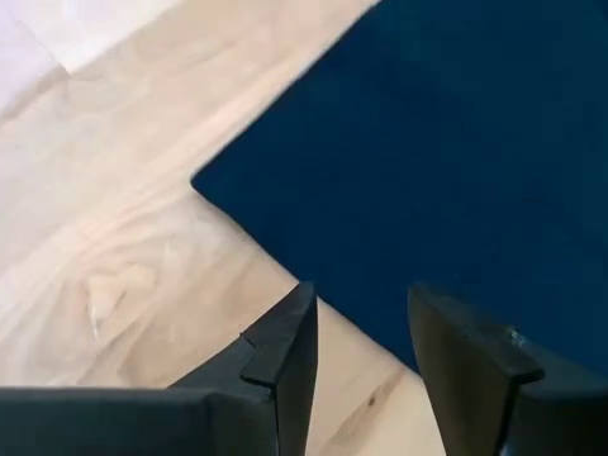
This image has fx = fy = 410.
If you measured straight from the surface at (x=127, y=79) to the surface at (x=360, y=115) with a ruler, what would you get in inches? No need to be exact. 4
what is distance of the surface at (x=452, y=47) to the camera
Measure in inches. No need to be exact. 8
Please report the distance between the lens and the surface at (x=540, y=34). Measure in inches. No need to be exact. 9
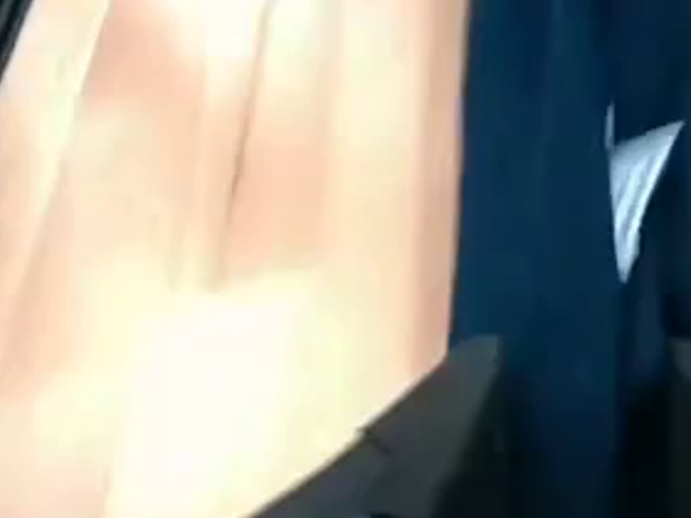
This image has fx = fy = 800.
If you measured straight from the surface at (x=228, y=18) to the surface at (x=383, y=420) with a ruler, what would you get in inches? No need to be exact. 7
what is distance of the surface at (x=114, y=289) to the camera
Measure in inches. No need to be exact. 8
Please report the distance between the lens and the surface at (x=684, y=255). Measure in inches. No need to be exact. 5
